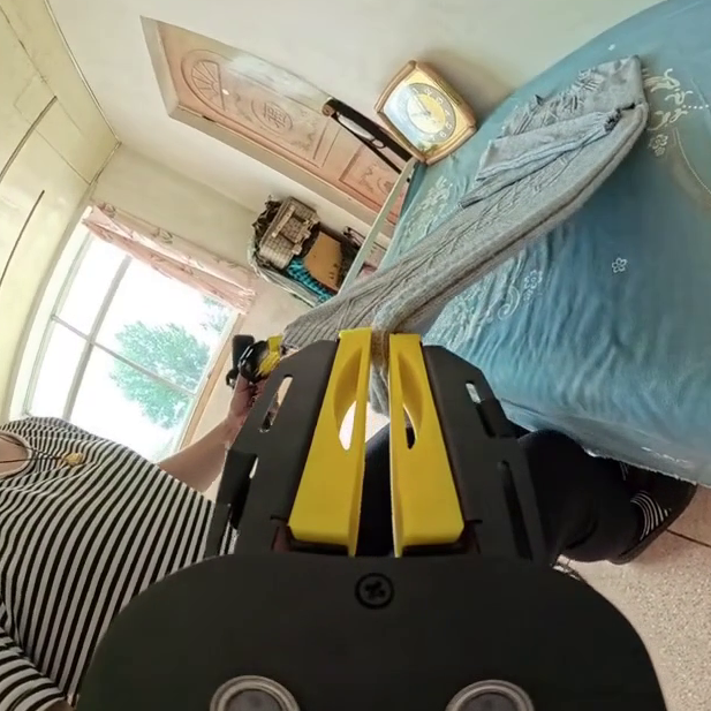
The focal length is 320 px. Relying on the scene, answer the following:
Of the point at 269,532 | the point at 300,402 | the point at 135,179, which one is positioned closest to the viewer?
the point at 269,532

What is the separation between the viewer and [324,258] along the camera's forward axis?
101.39 inches

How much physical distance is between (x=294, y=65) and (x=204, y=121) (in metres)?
1.173

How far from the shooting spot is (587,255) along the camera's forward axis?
0.343m

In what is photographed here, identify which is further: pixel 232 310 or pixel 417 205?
pixel 232 310

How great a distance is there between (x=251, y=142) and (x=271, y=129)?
308 millimetres

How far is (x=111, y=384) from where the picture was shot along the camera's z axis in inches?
113.37

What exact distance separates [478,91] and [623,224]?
3.013ft

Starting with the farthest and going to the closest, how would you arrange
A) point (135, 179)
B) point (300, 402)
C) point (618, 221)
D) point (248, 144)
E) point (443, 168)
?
point (135, 179) > point (248, 144) > point (443, 168) > point (618, 221) > point (300, 402)

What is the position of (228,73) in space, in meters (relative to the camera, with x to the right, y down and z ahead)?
(-0.719, -1.512, 1.260)

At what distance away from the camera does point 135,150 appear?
2.464 m

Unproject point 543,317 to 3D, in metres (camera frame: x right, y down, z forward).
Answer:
(0.251, -0.049, 0.383)

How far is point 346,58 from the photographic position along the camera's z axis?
3.007 feet

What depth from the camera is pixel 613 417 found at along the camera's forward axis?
290 mm

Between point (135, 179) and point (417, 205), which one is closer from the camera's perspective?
point (417, 205)

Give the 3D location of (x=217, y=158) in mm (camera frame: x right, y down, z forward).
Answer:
(-1141, -1568, 2177)

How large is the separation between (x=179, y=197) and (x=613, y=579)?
12.550ft

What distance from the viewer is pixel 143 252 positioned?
2617 millimetres

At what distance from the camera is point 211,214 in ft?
9.245

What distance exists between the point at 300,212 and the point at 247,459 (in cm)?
256.2

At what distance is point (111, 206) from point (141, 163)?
54.0 cm

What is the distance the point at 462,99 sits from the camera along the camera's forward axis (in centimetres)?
86.4

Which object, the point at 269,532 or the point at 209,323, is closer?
the point at 269,532
